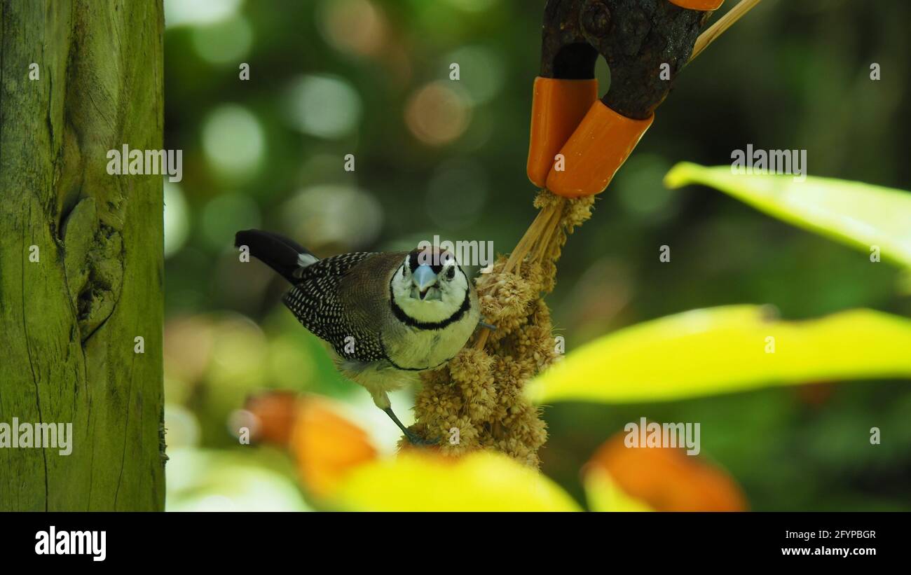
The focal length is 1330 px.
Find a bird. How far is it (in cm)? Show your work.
Location: (376, 309)
Endpoints: (234, 244), (460, 347)
Span in pixels = sqrt((460 - 234)^2 + (347 - 244)^2) = 248 px
Physical span: about 7.7 cm
Depth = focal length * physical span / span in pixels = 1330 * 7.7 / 248 = 41.3 cm
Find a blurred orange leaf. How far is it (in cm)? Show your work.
Location: (658, 481)
Endpoints: (583, 470), (741, 492)
Span in pixels = sqrt((741 - 583)^2 + (492 - 470)^2) = 160 px
Physical span: about 5.3 cm
Depth = focal length * physical span / span in pixels = 1330 * 5.3 / 160 = 44.1 cm
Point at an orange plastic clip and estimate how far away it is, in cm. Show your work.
Location: (555, 120)
Endpoints: (530, 179), (572, 80)
Span in pixels = sqrt((572 - 530)^2 + (179 - 80)^2) = 108 px
Physical span: about 2.9 cm
Depth = focal length * physical span / span in pixels = 1330 * 2.9 / 108 = 35.7 cm
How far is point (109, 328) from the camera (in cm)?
35.2
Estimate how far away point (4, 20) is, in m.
0.34
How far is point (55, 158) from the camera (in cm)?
34.0
